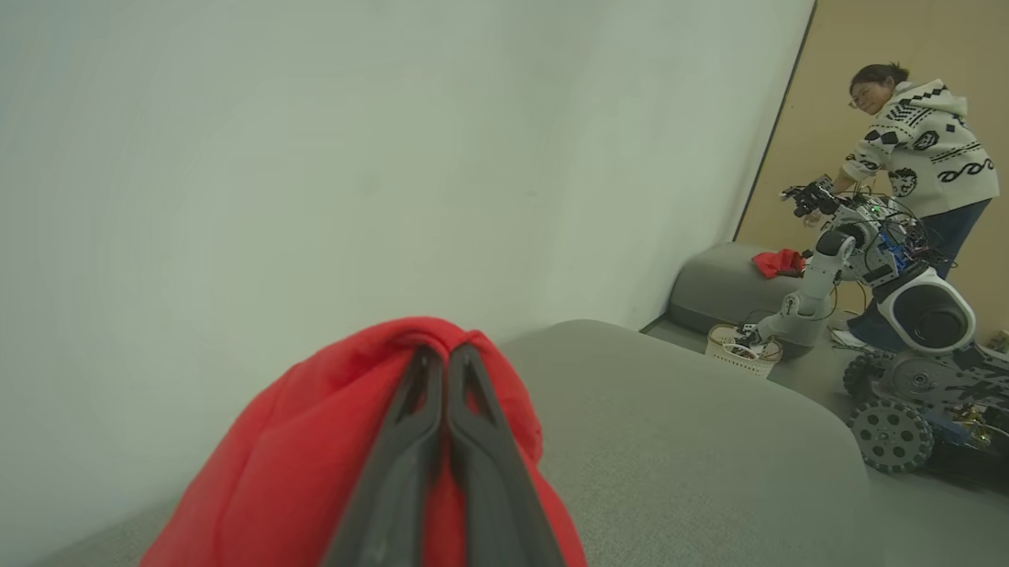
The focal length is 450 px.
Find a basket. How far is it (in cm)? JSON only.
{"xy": [754, 359], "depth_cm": 131.6}
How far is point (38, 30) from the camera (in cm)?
21.0
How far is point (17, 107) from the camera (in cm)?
21.9
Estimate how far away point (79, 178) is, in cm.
25.1
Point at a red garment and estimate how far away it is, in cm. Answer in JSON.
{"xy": [775, 262], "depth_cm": 150.7}
